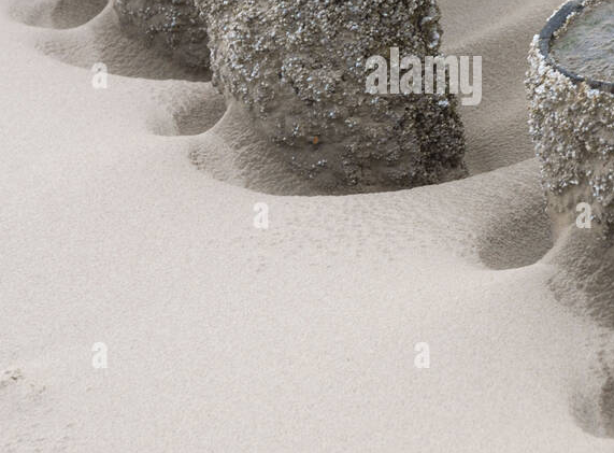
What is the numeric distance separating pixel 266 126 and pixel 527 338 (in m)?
0.82

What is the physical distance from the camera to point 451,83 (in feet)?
9.78

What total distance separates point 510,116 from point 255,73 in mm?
841

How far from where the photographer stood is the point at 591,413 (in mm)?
2127

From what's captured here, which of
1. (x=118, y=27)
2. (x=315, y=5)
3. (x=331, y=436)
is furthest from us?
(x=118, y=27)

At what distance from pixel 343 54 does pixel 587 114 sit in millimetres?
620

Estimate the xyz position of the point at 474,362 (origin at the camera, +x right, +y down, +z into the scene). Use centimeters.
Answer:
(27, 22, 220)

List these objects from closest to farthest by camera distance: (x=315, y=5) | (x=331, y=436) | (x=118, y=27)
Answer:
(x=331, y=436) → (x=315, y=5) → (x=118, y=27)

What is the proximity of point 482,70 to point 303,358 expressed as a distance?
4.99 ft

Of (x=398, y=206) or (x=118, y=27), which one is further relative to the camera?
(x=118, y=27)

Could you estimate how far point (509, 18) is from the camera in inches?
145

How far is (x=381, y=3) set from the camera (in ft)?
8.64

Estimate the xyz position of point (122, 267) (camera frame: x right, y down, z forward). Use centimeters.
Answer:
(-34, 7, 253)

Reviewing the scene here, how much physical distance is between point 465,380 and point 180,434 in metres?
0.46

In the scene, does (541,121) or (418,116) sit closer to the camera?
(541,121)

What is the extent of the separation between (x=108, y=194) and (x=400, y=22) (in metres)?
0.68

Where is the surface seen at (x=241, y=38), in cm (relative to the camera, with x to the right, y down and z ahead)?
(-13, -38, 270)

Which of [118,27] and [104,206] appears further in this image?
[118,27]

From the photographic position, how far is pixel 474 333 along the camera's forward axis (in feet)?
7.41

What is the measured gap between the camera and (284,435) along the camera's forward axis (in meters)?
2.11

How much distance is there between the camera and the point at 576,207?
2.37 meters

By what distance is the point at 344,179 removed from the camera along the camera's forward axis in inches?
112

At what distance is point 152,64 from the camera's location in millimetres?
3395
